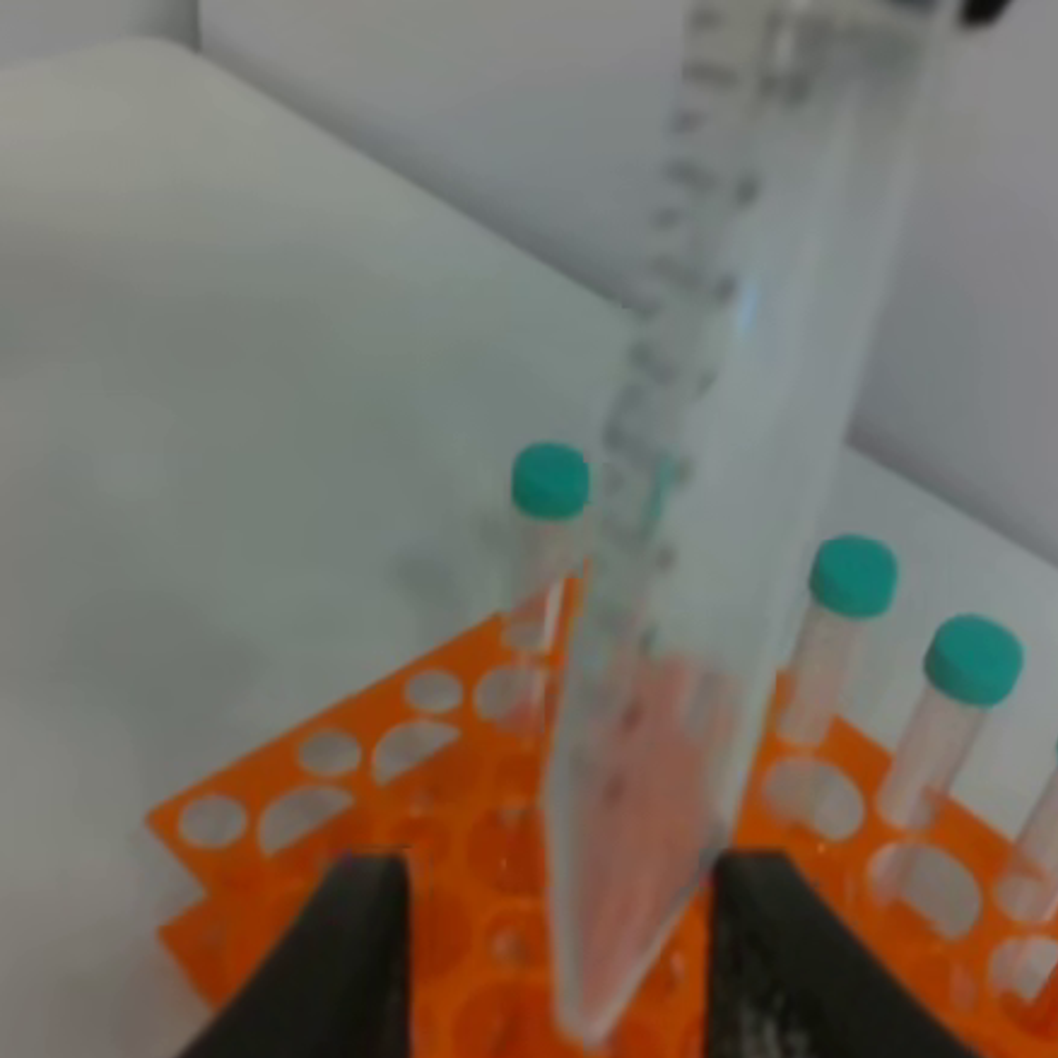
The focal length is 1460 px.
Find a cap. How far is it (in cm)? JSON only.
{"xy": [974, 656], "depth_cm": 36.7}
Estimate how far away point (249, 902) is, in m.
0.386
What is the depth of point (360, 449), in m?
0.568
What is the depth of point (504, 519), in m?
0.548
